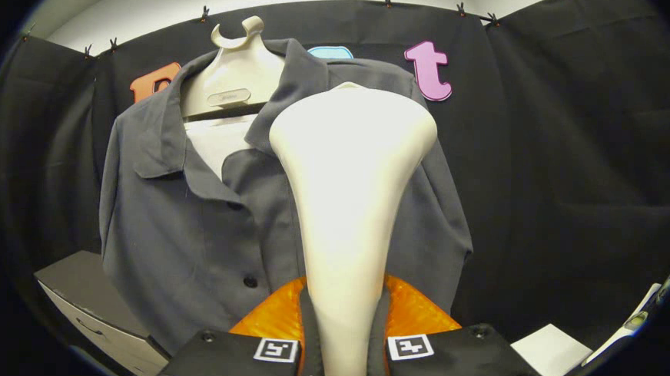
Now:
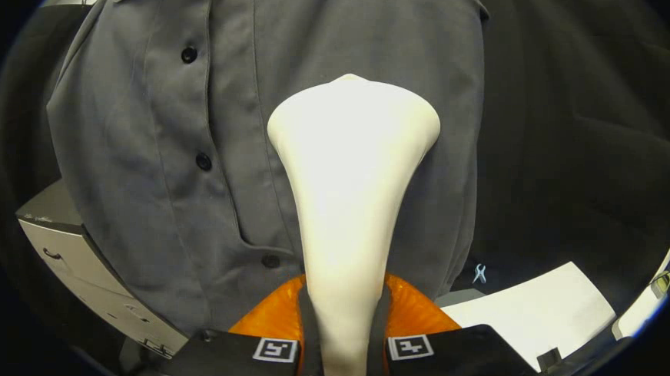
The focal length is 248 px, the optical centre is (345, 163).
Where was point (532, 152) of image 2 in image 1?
[520, 238]
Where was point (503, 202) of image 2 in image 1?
[494, 284]
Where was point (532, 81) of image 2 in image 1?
[522, 171]
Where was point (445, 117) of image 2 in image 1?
hidden
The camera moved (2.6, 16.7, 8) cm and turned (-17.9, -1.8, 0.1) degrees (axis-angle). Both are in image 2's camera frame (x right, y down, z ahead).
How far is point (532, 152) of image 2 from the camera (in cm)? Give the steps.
Same point in image 1: (520, 238)
Lens distortion: too large to triangulate
Estimated depth ≈ 85.8 cm
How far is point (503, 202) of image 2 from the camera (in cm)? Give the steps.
Same point in image 1: (494, 284)
Lens distortion: too large to triangulate
Estimated depth ≈ 102.8 cm
